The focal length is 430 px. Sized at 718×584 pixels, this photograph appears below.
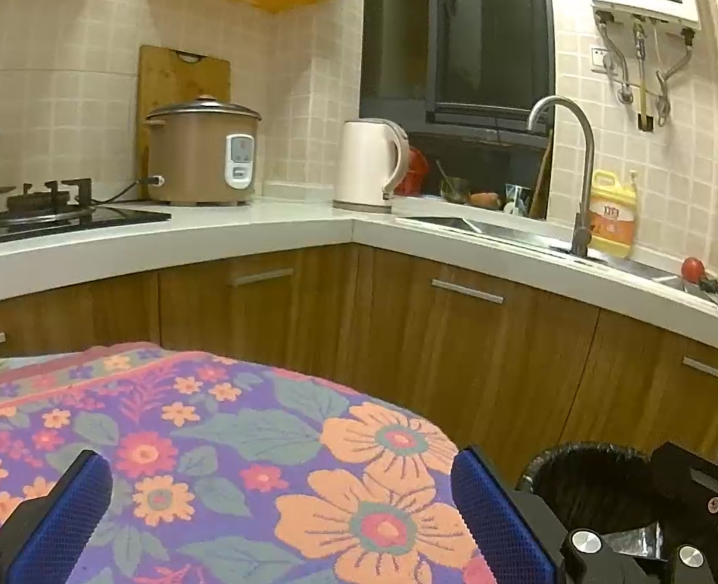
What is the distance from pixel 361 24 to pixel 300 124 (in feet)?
1.662

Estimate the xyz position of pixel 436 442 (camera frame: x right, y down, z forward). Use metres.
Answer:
(0.064, 0.115, 0.321)

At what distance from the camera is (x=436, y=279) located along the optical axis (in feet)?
2.682

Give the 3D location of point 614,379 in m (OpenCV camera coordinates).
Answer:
(0.458, 0.138, 0.652)

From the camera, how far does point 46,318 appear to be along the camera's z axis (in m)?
0.406

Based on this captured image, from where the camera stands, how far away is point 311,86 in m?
1.260

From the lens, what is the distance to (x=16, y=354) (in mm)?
374

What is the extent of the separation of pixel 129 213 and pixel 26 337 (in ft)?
0.976

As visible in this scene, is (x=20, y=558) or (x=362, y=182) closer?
(x=20, y=558)

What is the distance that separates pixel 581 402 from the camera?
0.692 m

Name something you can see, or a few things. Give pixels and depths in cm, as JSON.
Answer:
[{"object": "rice cooker", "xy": [206, 150], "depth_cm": 85.5}, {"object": "kettle", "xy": [370, 164], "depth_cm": 105.5}, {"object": "cloth", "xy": [213, 501], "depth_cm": 22.8}]

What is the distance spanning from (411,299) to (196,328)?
42.3 cm

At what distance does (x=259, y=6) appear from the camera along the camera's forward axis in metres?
1.219

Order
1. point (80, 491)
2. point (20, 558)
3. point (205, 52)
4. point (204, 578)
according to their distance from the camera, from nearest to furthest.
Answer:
point (20, 558)
point (80, 491)
point (204, 578)
point (205, 52)

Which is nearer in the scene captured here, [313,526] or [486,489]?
[486,489]

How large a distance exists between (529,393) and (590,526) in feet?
1.089

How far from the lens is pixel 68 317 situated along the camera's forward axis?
0.432 m

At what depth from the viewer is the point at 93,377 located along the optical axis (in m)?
0.337
